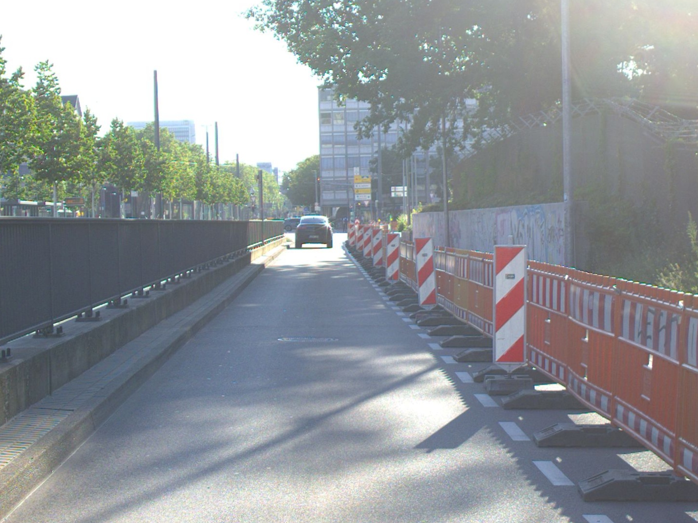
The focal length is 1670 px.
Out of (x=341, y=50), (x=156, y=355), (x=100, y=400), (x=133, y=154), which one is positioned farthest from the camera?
(x=133, y=154)

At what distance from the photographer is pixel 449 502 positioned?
9212 mm

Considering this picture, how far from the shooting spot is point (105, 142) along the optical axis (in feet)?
189

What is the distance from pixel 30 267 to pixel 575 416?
14.5 ft

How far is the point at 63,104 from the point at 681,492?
4982 cm

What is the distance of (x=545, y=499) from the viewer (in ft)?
30.8

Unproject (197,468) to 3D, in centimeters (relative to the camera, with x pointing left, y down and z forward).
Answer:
(95, 128, 1045)

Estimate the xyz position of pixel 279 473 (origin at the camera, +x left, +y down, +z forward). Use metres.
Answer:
(0.42, 1.29, 10.29)

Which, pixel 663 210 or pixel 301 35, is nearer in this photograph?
pixel 663 210

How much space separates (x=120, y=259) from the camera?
59.1 ft

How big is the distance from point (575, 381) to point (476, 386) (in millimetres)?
1675

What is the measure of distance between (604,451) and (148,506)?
11.5 ft

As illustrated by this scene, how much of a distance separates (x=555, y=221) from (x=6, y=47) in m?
20.0

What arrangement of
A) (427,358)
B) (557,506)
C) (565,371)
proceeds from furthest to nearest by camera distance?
1. (427,358)
2. (565,371)
3. (557,506)

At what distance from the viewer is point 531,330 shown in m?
14.7

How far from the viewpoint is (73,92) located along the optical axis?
189ft

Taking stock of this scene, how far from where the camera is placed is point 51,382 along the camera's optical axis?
12.3m

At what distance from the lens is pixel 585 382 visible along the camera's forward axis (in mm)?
13213

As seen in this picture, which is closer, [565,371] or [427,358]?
[565,371]

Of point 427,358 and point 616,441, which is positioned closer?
point 616,441

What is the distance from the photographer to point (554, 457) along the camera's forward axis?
36.2ft

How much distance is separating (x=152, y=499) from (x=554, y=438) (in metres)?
3.29

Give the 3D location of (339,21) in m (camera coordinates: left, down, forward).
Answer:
(0.37, -8.96, 62.61)
